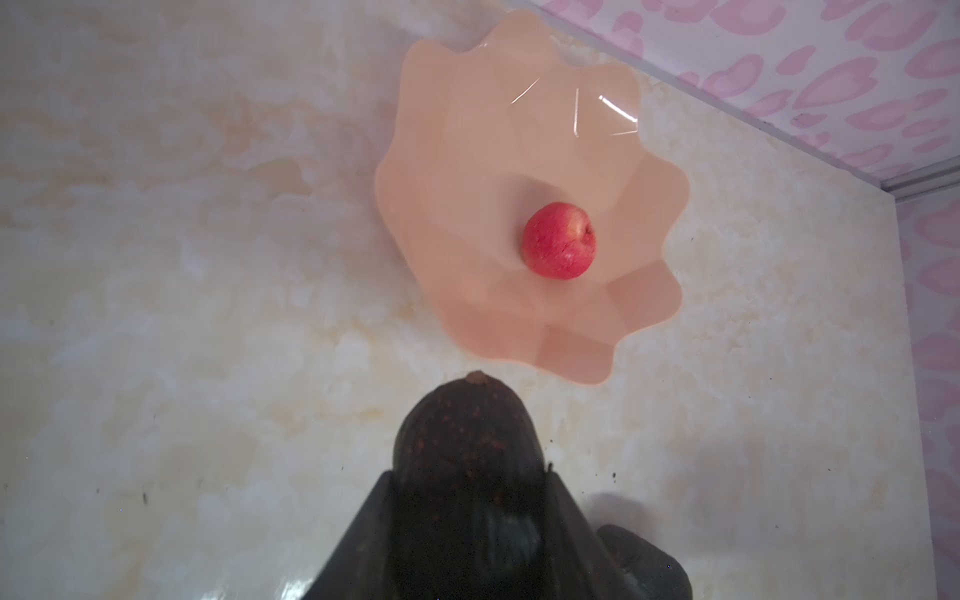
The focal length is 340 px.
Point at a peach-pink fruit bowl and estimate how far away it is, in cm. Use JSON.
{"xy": [515, 134], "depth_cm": 28.7}
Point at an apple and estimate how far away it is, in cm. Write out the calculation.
Position in the image: (558, 244)
Opposite edges: (522, 235), (596, 245)
Apparent size = √((596 - 522)² + (245 - 235)²) = 75 px
Actual size ≈ 5.6 cm
Distance from the camera = focal length · actual size / apparent size = 340 · 5.6 / 75 = 25.4 cm
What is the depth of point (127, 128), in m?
0.21
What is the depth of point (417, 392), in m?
0.25
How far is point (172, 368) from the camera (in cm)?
20.5
